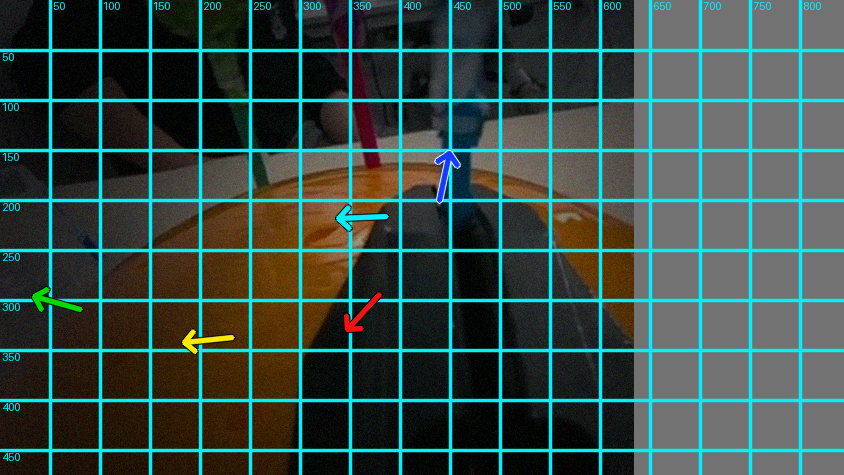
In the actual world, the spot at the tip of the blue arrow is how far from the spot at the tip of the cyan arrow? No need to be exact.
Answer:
63 mm
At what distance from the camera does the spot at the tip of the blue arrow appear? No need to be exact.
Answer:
84 mm
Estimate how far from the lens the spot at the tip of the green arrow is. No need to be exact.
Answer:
575 mm
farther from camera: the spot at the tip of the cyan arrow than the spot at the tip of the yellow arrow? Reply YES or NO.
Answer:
YES
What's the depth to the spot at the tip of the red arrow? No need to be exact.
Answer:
67 mm
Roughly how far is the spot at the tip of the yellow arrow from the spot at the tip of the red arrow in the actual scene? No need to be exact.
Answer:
63 mm
